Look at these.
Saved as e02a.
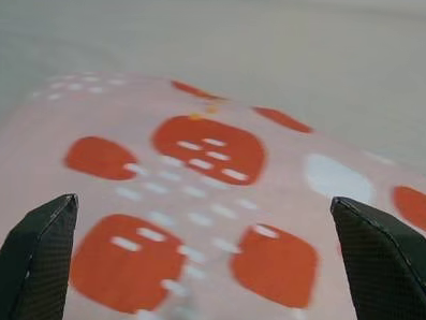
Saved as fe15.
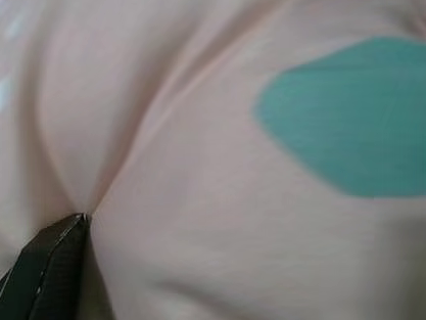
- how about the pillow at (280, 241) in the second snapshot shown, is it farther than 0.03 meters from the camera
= Yes.
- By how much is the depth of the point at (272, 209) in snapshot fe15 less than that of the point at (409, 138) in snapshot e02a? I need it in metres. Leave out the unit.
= 0.604
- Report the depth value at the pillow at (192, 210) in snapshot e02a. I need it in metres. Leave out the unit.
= 0.305
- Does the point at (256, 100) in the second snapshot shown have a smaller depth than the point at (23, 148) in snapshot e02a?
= Yes.
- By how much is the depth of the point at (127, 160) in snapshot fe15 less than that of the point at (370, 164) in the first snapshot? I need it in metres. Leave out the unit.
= 0.280
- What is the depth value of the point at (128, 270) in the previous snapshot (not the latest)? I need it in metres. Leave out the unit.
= 0.271
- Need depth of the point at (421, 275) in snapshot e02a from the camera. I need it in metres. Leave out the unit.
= 0.081
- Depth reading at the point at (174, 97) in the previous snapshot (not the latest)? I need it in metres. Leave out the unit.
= 0.402
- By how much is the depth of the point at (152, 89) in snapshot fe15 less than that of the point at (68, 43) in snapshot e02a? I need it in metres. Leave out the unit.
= 0.650
